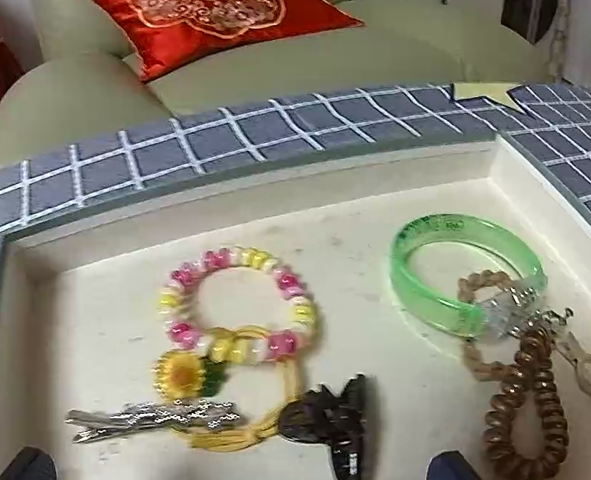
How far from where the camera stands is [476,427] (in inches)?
5.96

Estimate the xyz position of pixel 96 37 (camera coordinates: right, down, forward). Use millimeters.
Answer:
(-408, -465, 832)

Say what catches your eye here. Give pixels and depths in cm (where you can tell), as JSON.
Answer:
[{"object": "brown coil hair tie", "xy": [525, 416]}, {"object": "silver hair clip", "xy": [155, 417], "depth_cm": 14.9}, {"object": "sunflower charm", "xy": [180, 374], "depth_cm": 15.3}, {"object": "pink-yellow bead bracelet", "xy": [241, 301]}, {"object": "green bangle", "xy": [464, 272]}]

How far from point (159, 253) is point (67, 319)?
0.06 m

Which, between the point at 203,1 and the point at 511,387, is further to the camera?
the point at 203,1

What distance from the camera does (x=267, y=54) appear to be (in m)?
0.68

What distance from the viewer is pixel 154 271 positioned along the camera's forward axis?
0.681ft

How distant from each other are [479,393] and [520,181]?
0.15 metres

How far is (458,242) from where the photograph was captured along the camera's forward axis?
0.23 metres

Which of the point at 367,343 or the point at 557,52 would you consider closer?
the point at 367,343

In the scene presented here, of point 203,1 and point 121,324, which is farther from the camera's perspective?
point 203,1

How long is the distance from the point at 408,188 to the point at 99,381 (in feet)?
0.65

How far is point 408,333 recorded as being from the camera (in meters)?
0.18

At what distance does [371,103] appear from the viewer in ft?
1.17

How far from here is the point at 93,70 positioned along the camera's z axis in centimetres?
63.8

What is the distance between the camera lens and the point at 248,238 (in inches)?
8.86

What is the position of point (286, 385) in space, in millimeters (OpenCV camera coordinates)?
(-3, 54, 160)

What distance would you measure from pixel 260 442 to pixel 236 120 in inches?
9.71
